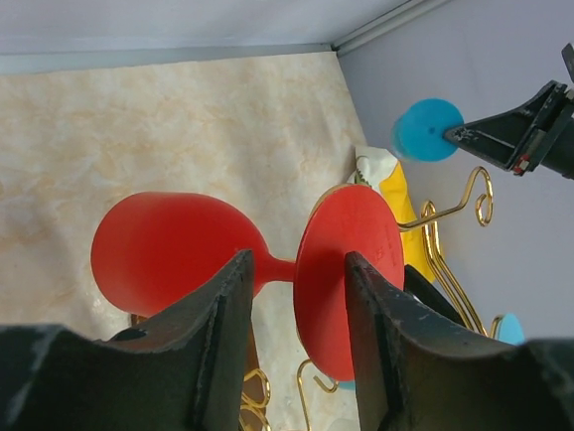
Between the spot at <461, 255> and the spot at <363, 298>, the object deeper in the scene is the spot at <461, 255>.
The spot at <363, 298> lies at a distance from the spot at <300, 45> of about 67 cm.
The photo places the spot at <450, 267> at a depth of 85 cm.
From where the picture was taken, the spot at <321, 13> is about 59 cm away.
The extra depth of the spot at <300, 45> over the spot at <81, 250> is 34 cm.
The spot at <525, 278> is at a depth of 77 cm.
